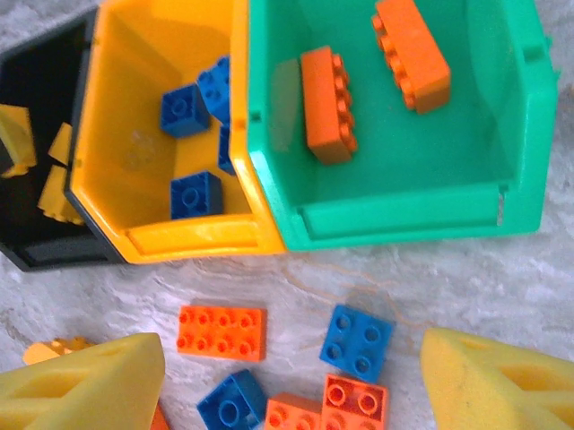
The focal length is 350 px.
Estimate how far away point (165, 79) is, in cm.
28.4
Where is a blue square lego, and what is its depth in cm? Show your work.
Pixel: (357, 338)
Endpoints: (327, 333), (385, 354)
Span in the image = sqrt((385 - 327)^2 + (354 - 333)^2) = 62 px
Physical span: about 3.1 cm
Distance from the camera = focal length * physical span / span in the image = 350 * 3.1 / 62 = 17.5 cm
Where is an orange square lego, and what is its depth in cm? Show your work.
Pixel: (231, 333)
Endpoints: (220, 356), (223, 307)
Span in the image = sqrt((223 - 220)^2 + (356 - 307)^2) = 49 px
Physical span: about 3.0 cm
Distance from the camera = focal length * physical span / span in the image = 350 * 3.0 / 49 = 21.4 cm
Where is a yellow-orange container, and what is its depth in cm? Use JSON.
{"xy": [154, 45], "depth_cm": 26.8}
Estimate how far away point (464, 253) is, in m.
0.189
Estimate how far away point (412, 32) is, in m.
0.192
